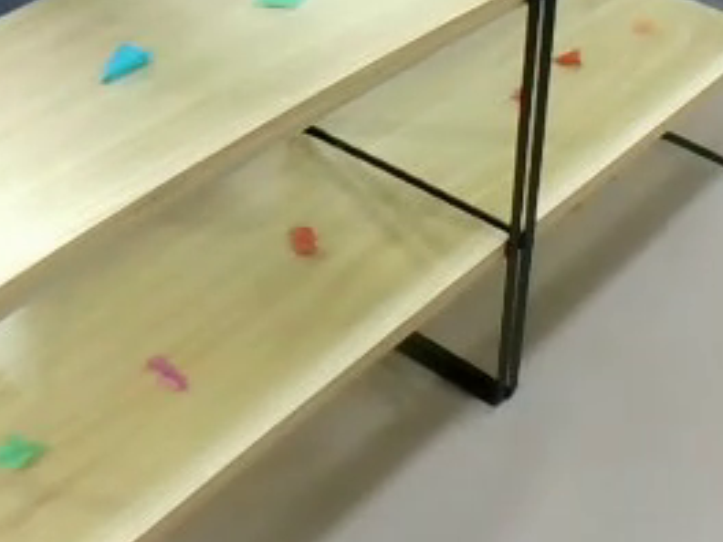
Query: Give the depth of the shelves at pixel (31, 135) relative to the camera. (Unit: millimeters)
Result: 411 millimeters
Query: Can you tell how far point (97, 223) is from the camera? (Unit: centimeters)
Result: 36 centimeters
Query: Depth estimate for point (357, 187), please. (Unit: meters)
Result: 0.68 meters
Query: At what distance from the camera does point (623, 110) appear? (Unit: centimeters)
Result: 75 centimeters
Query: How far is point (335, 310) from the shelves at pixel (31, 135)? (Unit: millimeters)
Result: 231 millimeters
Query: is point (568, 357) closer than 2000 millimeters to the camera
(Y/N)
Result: Y
